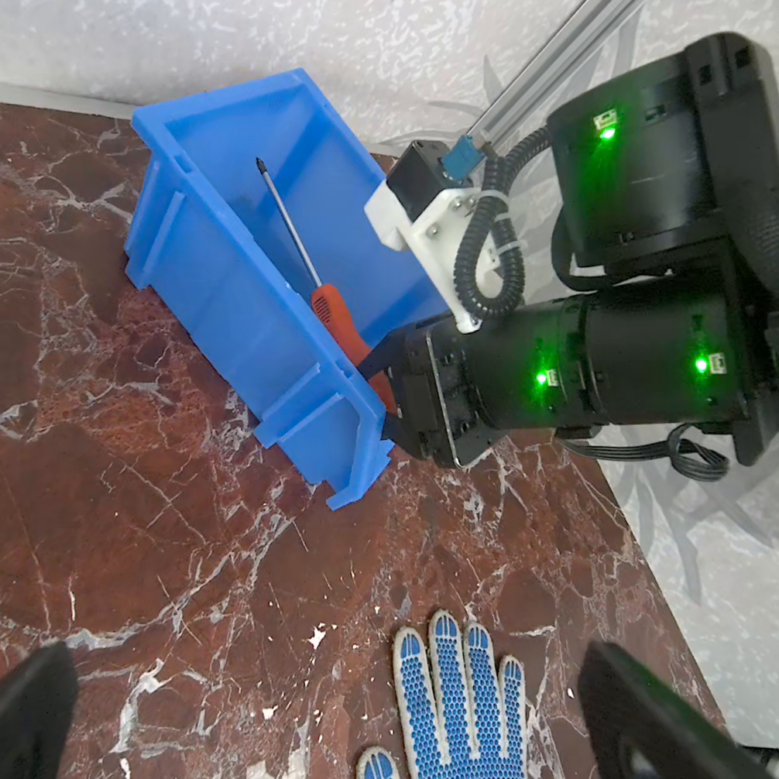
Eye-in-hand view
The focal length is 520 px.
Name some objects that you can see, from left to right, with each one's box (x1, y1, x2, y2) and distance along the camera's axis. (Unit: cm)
blue plastic bin: [125, 70, 445, 509]; 30.4 cm
orange screwdriver: [256, 158, 395, 413]; 34.0 cm

